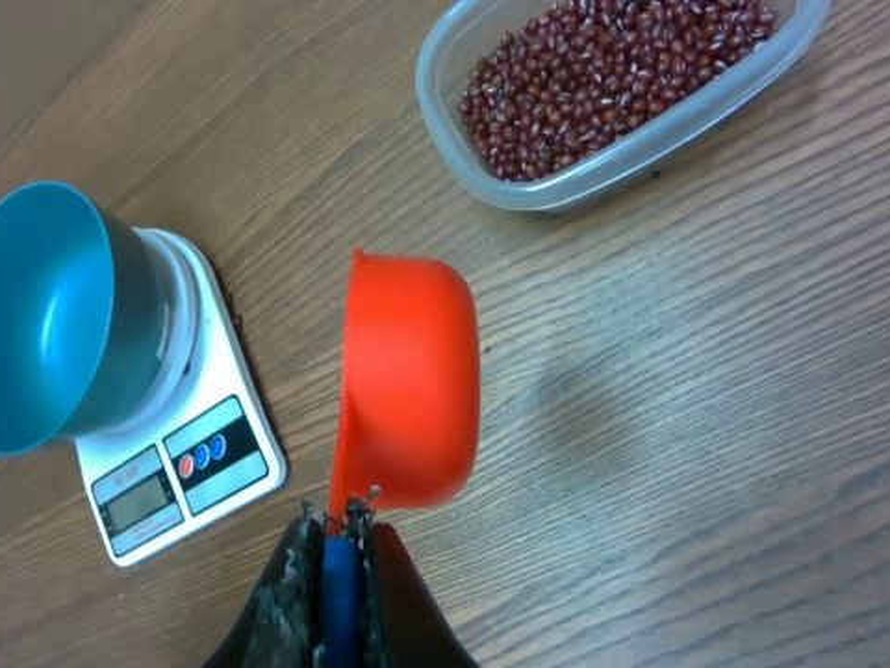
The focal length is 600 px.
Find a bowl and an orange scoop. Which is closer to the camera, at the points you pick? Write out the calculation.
Bowl: at (468, 28), depth ≈ 29.5 cm
Orange scoop: at (406, 444), depth ≈ 12.1 cm
Compare the depths: 12.1 < 29.5
Answer: orange scoop
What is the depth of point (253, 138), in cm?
43.5
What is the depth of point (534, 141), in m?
0.289
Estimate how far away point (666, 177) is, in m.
0.302
